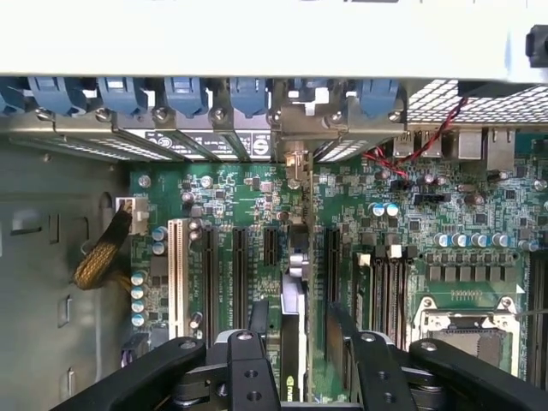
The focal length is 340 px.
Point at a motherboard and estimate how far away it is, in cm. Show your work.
Pixel: (423, 252)
Opposite edges: (132, 290), (530, 259)
Span in the image = √((530 − 132)² + (290 − 259)²) = 399 px
True span ≈ 27.2 cm
Distance from the camera = focal length × true span / span in the image = 340 × 27.2 / 399 = 23.2 cm
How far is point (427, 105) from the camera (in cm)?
15.0
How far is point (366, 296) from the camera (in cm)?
22.9
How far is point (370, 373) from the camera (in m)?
0.083
